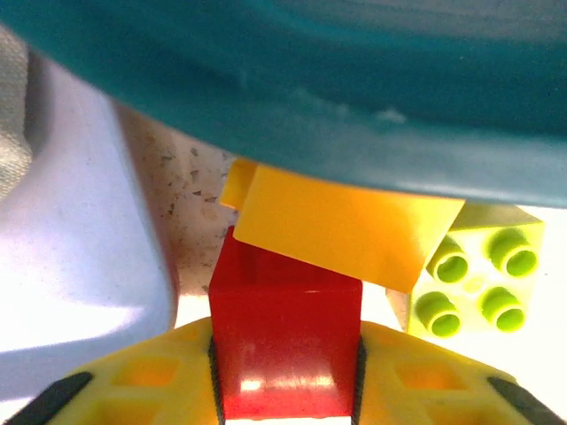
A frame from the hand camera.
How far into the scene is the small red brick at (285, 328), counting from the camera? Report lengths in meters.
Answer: The depth is 0.072 m.
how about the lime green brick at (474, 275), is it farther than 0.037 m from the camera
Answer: yes
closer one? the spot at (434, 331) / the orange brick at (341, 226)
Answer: It looks like the orange brick at (341, 226) is nearer.
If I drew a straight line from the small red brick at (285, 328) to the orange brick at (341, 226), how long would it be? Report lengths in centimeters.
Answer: 2.5 cm
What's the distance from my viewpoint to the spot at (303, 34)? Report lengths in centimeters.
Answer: Depth: 7.4 cm.
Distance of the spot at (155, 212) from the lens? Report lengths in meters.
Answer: 0.093 m from the camera.
